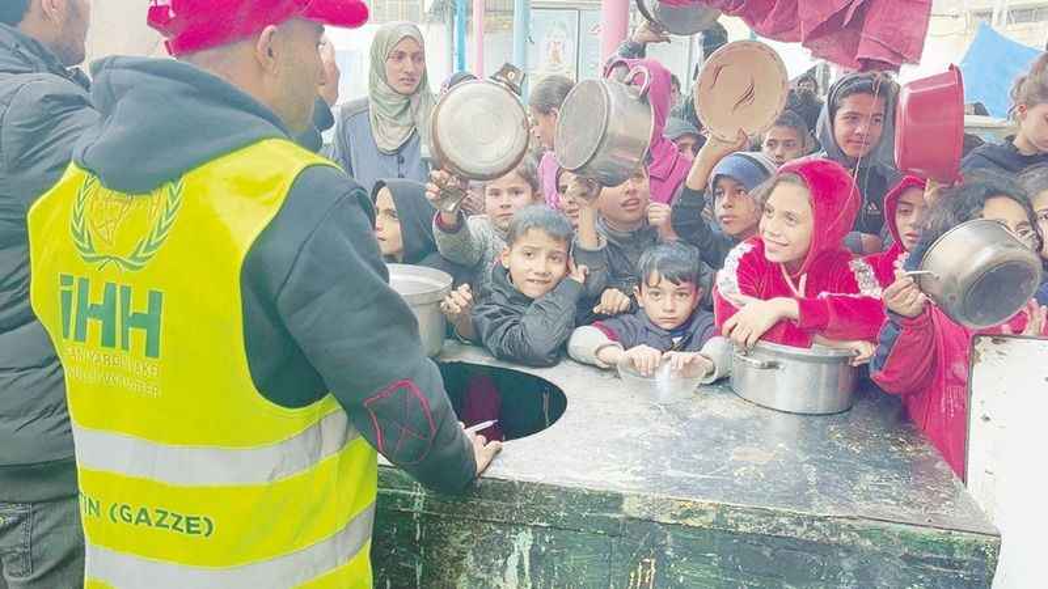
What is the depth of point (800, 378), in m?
1.737
